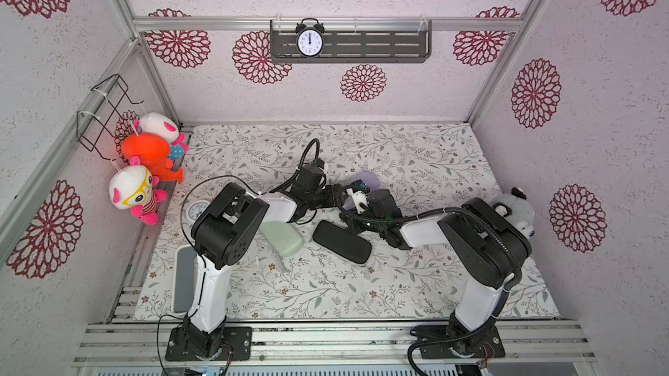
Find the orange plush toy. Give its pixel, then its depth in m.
(144, 148), 0.916 m
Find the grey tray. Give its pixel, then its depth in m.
(184, 260), 0.842 m
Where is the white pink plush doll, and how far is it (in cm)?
(153, 123), 96.1 cm
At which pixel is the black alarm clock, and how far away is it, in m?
(310, 43), 0.920 m
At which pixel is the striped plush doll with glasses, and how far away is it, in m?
(131, 187), 0.813 m
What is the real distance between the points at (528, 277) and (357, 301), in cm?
48.5
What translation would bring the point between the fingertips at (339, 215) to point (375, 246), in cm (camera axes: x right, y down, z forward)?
10.3, 8.2, -5.4
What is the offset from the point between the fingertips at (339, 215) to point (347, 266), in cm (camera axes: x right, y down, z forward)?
1.4, 12.7, -9.6
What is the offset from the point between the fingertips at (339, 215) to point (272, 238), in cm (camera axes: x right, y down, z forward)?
-20.3, 5.6, -6.5
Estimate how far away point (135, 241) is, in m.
0.980
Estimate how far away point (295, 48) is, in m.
0.917
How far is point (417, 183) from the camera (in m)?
1.067
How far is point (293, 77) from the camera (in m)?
1.124
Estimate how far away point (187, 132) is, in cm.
124.8
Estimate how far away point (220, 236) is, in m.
0.538
